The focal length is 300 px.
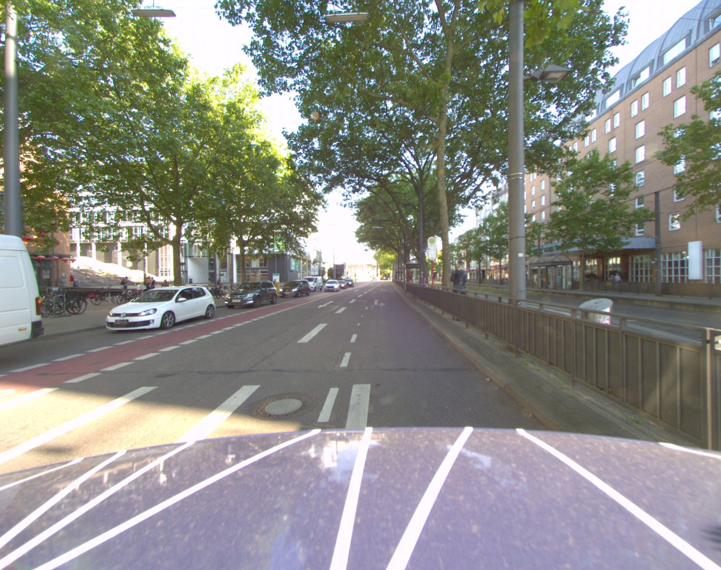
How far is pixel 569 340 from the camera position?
137 inches

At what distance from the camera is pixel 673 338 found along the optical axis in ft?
25.1

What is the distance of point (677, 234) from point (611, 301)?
67.9 feet

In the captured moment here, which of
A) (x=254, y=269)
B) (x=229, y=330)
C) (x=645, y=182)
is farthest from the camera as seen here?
(x=254, y=269)

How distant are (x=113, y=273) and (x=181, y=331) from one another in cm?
5892

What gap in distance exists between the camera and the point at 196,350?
7557 mm

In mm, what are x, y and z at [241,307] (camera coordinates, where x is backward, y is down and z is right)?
(-17047, 1268, -6801)

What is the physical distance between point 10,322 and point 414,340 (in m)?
8.45

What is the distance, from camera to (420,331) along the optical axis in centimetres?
882

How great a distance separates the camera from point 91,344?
28.8 ft

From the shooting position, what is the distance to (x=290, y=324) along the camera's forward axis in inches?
439

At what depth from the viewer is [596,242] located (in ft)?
82.1

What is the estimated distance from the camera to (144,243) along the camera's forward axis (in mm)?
26193

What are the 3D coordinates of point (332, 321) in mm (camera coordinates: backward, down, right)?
(-11456, 1424, -1074)

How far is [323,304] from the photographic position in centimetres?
1941

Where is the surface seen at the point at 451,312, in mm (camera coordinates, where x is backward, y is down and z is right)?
(-9198, 867, 2855)

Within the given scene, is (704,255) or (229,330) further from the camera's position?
(704,255)

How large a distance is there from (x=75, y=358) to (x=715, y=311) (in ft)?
70.3

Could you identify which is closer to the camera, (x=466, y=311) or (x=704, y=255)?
(x=466, y=311)

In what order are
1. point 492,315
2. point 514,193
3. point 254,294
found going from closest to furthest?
point 514,193 → point 492,315 → point 254,294

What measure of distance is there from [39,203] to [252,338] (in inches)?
482

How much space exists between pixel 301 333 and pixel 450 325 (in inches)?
180

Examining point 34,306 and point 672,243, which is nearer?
point 34,306
